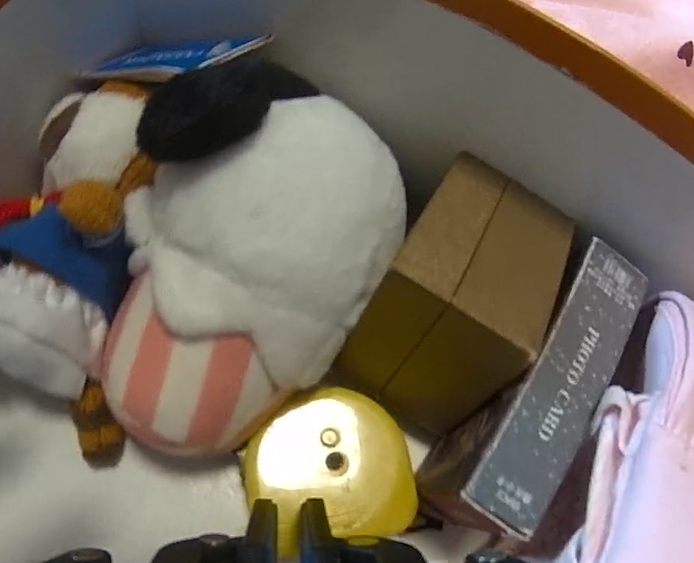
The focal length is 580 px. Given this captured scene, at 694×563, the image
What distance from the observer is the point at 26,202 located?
0.17 meters

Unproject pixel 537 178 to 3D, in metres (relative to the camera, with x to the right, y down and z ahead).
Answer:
(0.056, -0.032, 0.165)

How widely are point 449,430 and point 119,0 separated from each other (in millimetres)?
186

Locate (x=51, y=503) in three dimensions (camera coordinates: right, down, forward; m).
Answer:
(-0.103, 0.075, 0.174)

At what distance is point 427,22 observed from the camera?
0.464ft

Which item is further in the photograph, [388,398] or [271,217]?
[388,398]

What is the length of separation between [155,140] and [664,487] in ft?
0.48

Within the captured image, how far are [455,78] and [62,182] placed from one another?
0.384 feet

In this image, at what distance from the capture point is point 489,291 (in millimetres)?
149

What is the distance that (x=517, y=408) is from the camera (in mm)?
145

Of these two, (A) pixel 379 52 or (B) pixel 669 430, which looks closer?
(B) pixel 669 430

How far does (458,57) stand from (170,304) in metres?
0.10

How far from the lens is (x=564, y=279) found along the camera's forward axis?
16.7cm

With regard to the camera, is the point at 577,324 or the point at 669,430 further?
the point at 577,324

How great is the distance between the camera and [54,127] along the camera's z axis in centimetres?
16.2

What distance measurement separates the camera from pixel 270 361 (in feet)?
0.49

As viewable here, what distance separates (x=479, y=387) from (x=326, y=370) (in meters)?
0.04

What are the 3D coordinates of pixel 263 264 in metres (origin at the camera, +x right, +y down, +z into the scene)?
(-0.020, -0.004, 0.139)

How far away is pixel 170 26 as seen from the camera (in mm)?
188

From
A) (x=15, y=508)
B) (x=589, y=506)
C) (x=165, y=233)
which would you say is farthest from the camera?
(x=15, y=508)

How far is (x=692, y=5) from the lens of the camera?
28.5 cm

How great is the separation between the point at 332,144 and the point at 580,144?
2.63 inches

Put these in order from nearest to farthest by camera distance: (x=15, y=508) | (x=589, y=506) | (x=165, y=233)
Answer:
(x=589, y=506)
(x=165, y=233)
(x=15, y=508)
